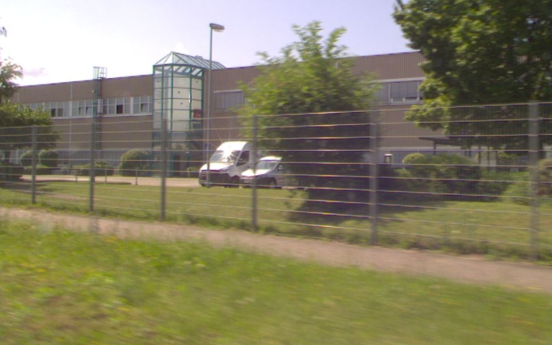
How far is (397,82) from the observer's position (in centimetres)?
4562

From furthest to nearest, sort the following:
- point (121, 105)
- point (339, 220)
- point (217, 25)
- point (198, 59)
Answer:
point (121, 105) → point (198, 59) → point (217, 25) → point (339, 220)

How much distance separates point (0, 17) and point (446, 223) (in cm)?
2987

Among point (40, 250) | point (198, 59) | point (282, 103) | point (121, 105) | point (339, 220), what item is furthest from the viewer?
point (121, 105)

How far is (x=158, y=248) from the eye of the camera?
278 inches

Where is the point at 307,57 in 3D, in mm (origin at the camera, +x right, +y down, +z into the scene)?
(667, -2268, 11643)

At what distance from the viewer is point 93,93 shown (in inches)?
2624

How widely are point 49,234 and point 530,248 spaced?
716 cm

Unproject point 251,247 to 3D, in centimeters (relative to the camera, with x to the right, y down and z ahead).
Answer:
(-35, 110, 892)

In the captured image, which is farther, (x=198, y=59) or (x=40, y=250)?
(x=198, y=59)

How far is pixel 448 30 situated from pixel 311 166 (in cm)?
652

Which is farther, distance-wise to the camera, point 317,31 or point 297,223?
point 317,31

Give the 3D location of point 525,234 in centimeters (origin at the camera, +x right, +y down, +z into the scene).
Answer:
(372, 89, 821)

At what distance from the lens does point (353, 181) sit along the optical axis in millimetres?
11323

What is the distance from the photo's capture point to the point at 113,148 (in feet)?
43.2

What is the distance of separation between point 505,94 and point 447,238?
25.3 ft

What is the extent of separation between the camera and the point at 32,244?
8837 millimetres

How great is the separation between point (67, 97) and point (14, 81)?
38038 millimetres

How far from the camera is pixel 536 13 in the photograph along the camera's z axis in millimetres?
13606

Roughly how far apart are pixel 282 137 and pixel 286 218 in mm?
1598

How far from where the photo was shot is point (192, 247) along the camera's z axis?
24.5ft

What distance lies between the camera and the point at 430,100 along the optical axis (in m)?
17.3

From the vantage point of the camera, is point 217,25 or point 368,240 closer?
point 368,240
